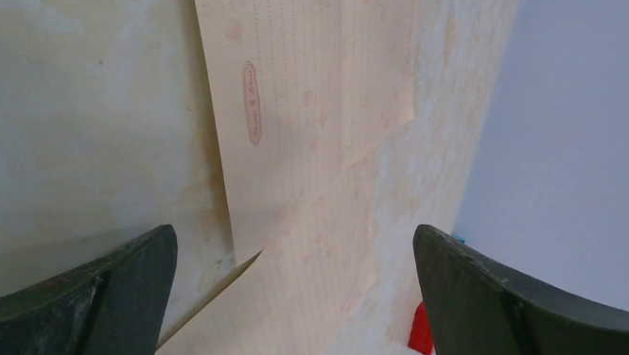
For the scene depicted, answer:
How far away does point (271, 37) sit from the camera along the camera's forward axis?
6.88 inches

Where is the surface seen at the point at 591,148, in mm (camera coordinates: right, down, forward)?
(367, -38, 546)

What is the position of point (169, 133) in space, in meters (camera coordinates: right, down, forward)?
(-0.052, -0.016, 0.145)

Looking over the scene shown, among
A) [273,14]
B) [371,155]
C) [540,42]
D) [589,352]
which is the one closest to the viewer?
[589,352]

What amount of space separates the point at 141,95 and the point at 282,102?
7.4 cm

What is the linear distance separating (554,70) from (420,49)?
1.186ft

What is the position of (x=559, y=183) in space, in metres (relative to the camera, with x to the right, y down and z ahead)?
(0.334, 0.008, 0.562)

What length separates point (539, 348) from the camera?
7.3 cm

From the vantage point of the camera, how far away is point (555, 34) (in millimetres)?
574

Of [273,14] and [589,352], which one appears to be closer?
[589,352]

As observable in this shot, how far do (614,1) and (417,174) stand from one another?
40.3cm

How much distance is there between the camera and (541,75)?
581mm

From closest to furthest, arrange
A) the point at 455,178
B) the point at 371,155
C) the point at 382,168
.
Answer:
the point at 371,155 → the point at 382,168 → the point at 455,178

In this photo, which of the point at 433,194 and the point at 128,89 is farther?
the point at 433,194

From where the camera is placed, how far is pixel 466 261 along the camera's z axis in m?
0.110

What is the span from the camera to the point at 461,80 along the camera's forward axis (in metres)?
0.433

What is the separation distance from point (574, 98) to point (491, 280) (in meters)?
0.573

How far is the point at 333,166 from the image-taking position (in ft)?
0.816

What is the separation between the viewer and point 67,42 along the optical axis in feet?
0.359

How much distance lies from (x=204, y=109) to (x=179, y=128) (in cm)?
1.4

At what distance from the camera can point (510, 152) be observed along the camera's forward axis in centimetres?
59.5

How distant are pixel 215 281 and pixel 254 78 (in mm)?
93

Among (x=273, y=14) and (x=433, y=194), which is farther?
(x=433, y=194)
